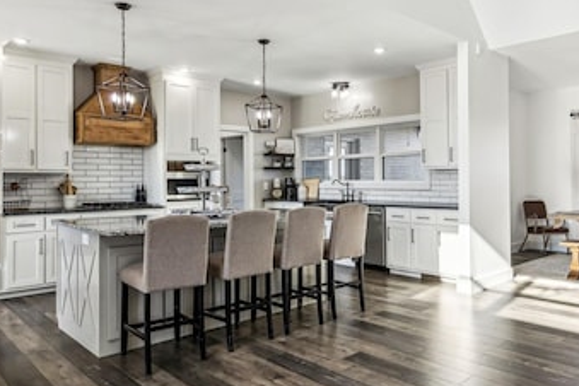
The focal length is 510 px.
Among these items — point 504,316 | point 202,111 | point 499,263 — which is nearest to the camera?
point 504,316

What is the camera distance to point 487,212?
17.9 feet

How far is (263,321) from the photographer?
4432mm

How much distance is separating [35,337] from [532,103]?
7626 mm

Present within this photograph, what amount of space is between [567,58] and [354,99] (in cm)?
288

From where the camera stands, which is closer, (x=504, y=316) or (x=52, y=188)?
(x=504, y=316)

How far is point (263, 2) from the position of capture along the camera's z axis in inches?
157

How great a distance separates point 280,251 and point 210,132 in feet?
10.4

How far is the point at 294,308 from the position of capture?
15.7 ft

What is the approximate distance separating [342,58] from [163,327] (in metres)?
3.68

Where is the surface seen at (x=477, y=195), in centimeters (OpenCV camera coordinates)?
(200, 2, 530)

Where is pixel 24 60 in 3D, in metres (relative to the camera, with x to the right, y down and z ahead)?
(-2.85, -1.44, 5.65)

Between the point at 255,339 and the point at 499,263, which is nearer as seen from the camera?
the point at 255,339

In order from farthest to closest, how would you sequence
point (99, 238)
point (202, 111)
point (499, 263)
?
point (202, 111)
point (499, 263)
point (99, 238)

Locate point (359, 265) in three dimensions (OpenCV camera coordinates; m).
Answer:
(0.66, 0.67, 4.76)

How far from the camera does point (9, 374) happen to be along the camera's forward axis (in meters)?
3.36

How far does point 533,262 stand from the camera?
22.7 ft

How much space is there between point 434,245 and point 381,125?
2.12 m

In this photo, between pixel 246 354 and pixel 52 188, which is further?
pixel 52 188

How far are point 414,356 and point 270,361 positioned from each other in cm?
97

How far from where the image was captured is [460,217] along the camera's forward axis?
5.26 meters

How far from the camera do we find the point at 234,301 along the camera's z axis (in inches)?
159

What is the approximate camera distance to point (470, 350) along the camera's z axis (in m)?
3.54
